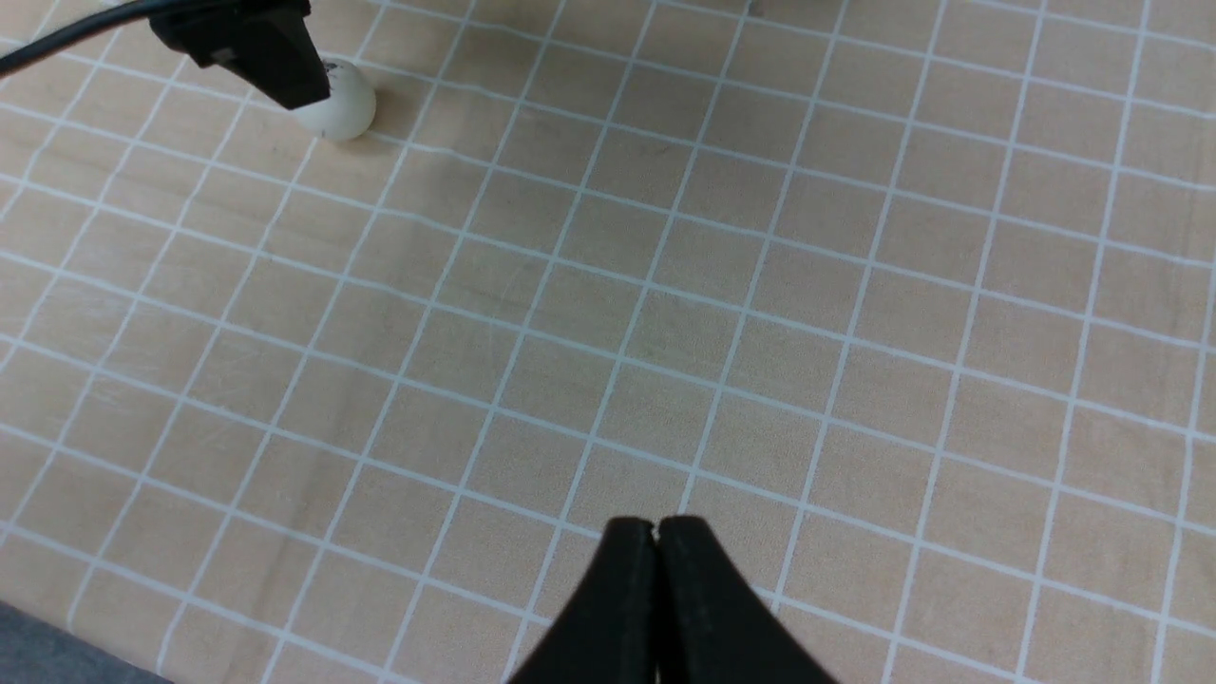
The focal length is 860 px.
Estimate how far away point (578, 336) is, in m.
0.402
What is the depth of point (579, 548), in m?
0.370
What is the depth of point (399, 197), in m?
0.434
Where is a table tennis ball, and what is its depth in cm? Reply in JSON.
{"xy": [335, 117], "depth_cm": 42.4}
